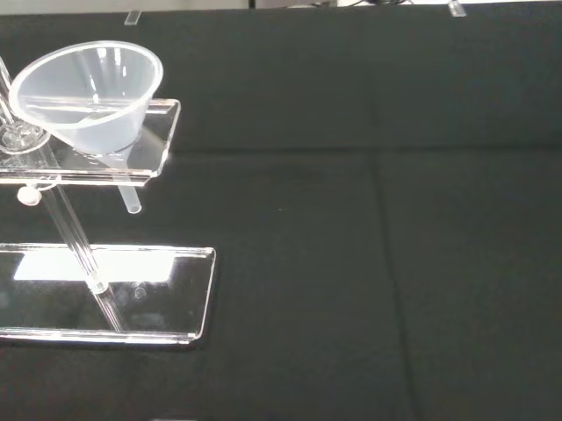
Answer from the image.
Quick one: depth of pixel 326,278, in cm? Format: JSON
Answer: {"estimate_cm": 49.2}
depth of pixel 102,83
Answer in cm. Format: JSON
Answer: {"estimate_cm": 35.1}
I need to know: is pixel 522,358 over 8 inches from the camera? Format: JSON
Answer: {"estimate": true}
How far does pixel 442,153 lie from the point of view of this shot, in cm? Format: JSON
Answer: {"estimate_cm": 60.5}
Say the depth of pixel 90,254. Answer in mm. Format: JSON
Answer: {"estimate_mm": 449}
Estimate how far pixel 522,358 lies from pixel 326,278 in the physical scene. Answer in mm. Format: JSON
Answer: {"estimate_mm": 173}
